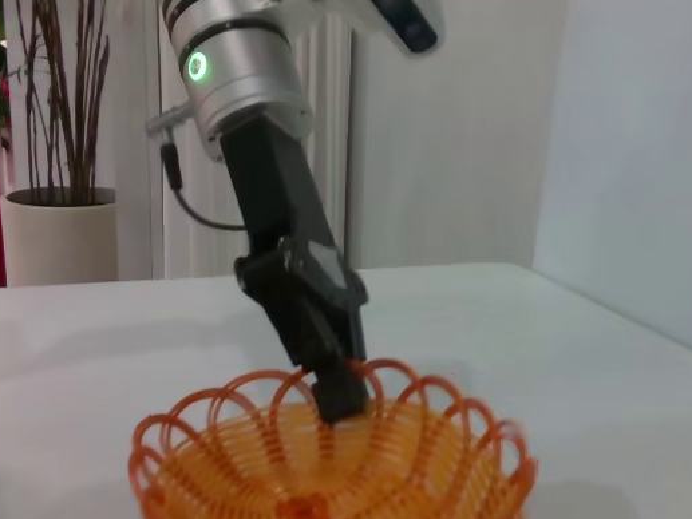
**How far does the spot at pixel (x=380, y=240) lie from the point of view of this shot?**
150.8 centimeters

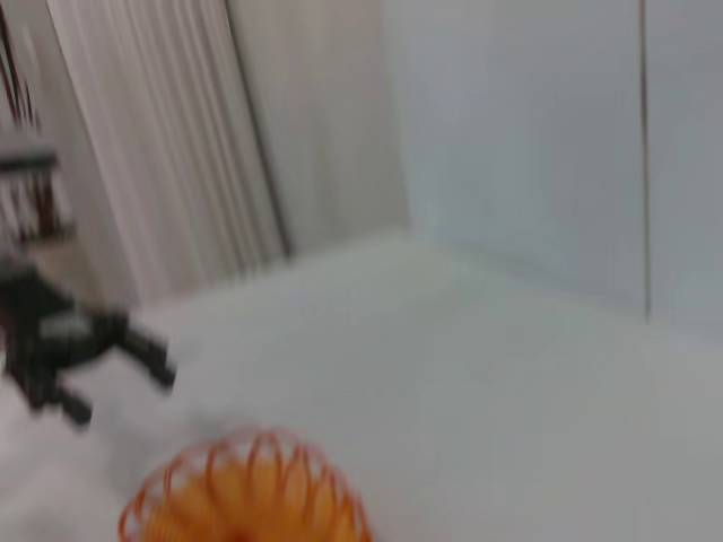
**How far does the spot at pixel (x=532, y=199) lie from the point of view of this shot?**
68.7 centimeters

